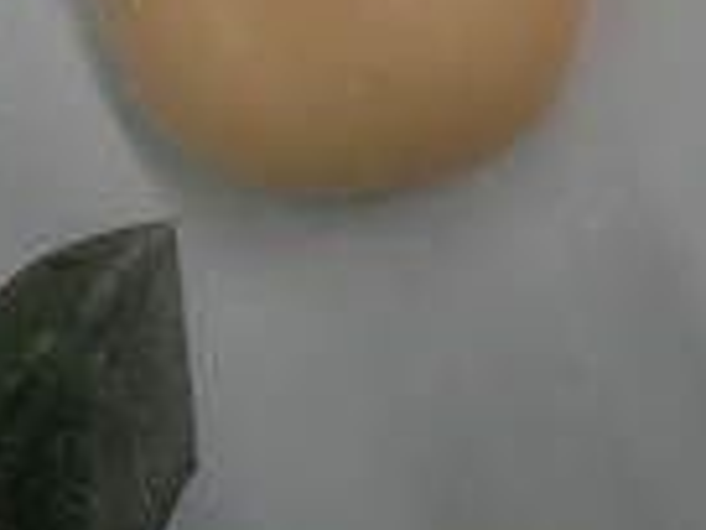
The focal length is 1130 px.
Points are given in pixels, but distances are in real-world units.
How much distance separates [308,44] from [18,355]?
0.167 feet

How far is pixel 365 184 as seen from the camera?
12.5cm

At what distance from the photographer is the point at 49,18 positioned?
0.14 m

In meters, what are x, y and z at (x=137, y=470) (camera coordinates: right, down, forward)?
(-0.016, 0.016, 0.093)

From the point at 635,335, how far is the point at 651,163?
0.072 ft

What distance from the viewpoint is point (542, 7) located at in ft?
0.39

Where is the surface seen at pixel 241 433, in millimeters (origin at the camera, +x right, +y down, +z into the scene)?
(-12, 20, 138)

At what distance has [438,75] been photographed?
0.12 metres

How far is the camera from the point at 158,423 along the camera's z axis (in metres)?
0.10

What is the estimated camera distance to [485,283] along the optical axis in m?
0.14

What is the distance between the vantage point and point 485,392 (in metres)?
0.14

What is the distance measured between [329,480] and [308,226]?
1.20 inches

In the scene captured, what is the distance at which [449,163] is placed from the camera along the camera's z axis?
0.12m

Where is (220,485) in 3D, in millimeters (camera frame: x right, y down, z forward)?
(-15, 26, 138)

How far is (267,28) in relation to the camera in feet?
0.38

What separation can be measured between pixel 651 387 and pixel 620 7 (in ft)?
0.16
